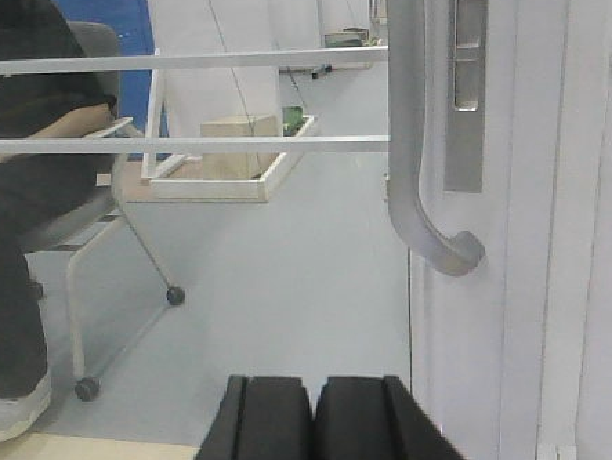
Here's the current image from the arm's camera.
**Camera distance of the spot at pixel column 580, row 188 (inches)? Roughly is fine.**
about 20in

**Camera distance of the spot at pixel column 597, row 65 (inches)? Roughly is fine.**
about 18in

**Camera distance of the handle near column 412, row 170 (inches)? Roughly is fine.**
about 18in

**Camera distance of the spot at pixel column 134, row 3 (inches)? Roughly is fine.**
about 20in

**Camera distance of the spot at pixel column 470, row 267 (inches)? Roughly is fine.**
about 20in

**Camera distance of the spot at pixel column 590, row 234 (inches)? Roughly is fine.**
about 20in

